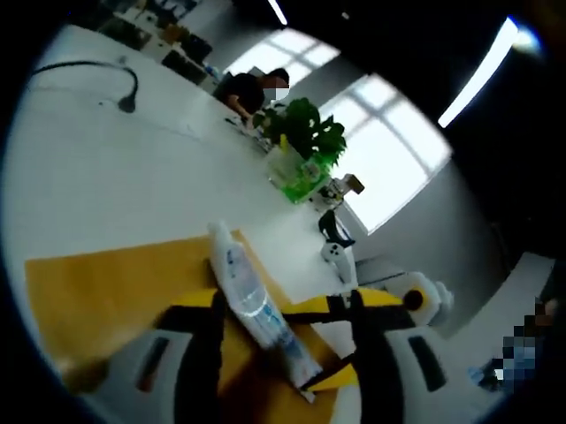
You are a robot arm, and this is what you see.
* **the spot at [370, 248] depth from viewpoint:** 216.1 centimetres
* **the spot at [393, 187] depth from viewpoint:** 207.1 centimetres
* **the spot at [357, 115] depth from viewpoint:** 220.0 centimetres
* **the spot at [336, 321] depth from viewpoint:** 29.1 centimetres
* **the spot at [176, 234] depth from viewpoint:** 15.7 centimetres
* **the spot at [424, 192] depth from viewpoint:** 191.6 centimetres
